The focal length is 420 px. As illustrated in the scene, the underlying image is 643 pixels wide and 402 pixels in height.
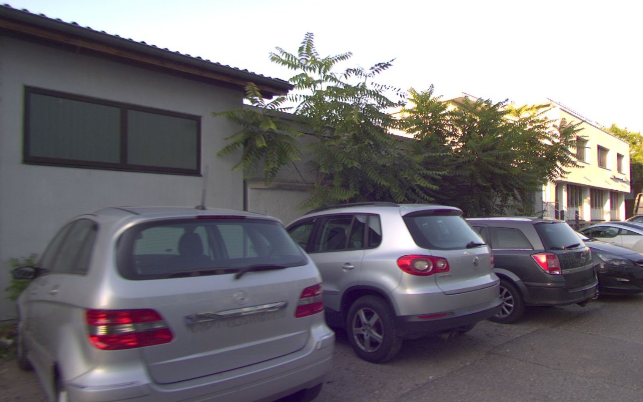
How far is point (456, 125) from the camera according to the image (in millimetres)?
11717

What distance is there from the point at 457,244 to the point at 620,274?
4.50 meters

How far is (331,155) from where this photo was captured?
25.8 feet

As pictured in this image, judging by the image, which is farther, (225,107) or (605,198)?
(605,198)

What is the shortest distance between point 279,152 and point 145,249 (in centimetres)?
560

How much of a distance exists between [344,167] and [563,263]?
4.06 meters

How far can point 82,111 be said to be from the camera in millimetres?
6318

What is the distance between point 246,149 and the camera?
296 inches

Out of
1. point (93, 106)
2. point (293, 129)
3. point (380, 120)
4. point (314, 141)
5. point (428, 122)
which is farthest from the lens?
point (428, 122)

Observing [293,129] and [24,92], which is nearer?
[24,92]

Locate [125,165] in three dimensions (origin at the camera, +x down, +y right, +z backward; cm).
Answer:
(-53, -302, -664)

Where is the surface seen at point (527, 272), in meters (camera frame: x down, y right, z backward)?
(0.95, 2.84, -5.64)

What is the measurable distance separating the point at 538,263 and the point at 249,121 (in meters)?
5.59

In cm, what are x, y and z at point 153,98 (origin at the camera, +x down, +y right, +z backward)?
(-158, -270, -692)

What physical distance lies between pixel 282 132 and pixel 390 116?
210 centimetres

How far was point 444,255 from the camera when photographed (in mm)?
4058

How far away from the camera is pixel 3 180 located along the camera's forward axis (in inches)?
221

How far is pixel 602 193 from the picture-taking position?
1432 inches

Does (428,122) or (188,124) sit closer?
(188,124)

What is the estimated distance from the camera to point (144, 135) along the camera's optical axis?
6806 millimetres

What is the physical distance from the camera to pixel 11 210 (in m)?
5.67

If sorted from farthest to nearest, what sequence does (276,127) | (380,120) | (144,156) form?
1. (380,120)
2. (276,127)
3. (144,156)

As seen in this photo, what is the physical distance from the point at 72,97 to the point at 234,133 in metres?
2.37
